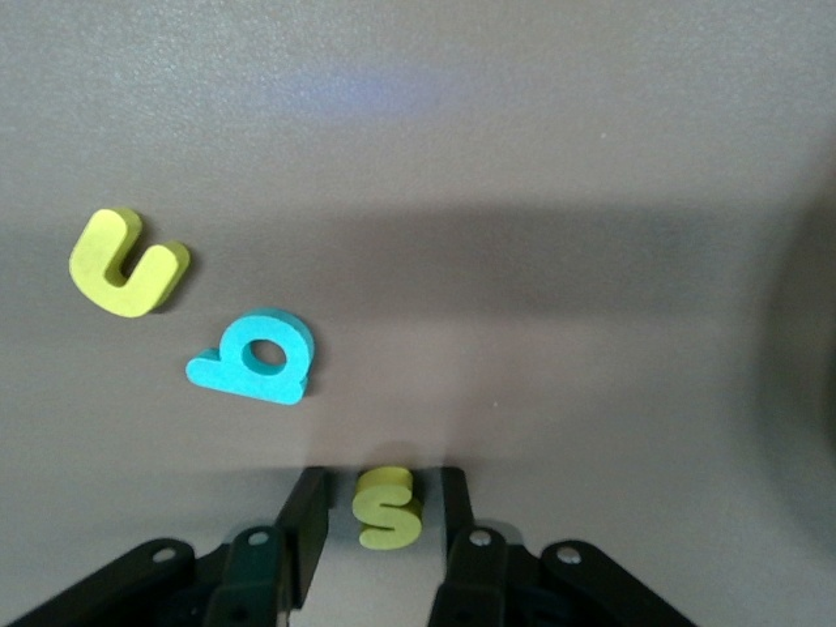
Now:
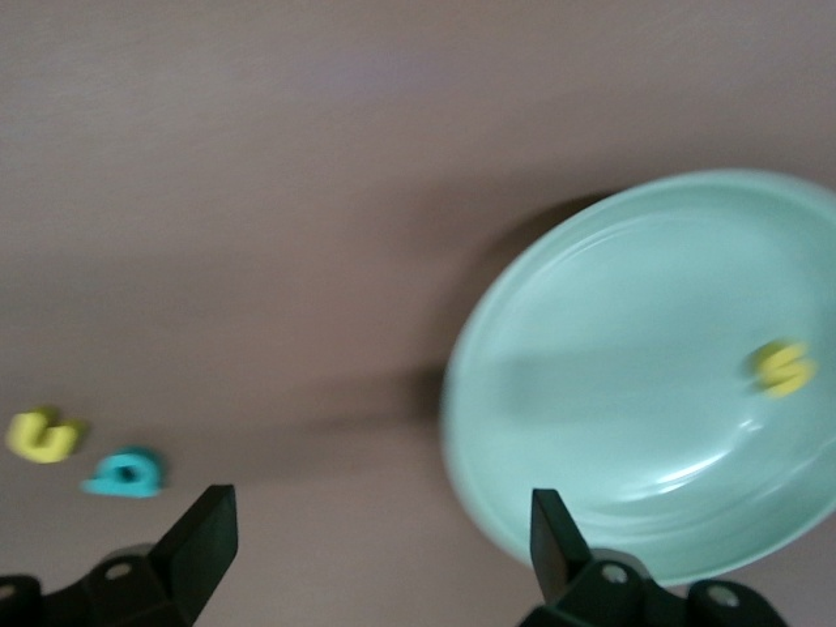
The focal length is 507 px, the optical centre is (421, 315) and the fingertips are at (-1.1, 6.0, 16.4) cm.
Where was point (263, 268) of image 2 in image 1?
out of view
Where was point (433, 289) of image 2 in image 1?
out of view
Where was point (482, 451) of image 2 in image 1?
out of view
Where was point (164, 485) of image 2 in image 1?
[311, 389]
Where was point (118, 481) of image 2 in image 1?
[250, 367]
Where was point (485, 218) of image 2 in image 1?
out of view
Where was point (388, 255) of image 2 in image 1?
out of view
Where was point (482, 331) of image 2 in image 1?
out of view
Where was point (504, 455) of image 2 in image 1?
out of view
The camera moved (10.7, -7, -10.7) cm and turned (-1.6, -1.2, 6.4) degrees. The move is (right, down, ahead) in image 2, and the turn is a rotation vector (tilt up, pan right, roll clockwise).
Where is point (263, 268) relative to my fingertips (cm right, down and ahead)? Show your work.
Match in image 1: out of view, so can't triangulate
Depth ≈ 21.9 cm
Right of the camera = (x - centre x) * depth / focal length = (263 - 421) * 21.9 / 507 = -6.8 cm
Down from the camera = (y - centre y) * depth / focal length = (268 - 315) * 21.9 / 507 = -2.0 cm
Offset = (right, down, depth) - fingertips = (-6.8, -2.0, 21.9) - (-1.1, 6.0, 16.4) = (-5.7, -8.0, 5.5) cm
Between the fingers? no
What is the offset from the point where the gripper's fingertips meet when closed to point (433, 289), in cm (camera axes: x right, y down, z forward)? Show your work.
Match in image 1: out of view, so can't triangulate
Depth ≈ 22.3 cm
Right of the camera = (x - centre x) * depth / focal length = (433 - 421) * 22.3 / 507 = 0.5 cm
Down from the camera = (y - centre y) * depth / focal length = (289 - 315) * 22.3 / 507 = -1.1 cm
Offset = (right, down, depth) - fingertips = (0.5, -1.1, 22.3) - (-1.1, 6.0, 16.4) = (1.6, -7.1, 5.9) cm
Between the fingers? no
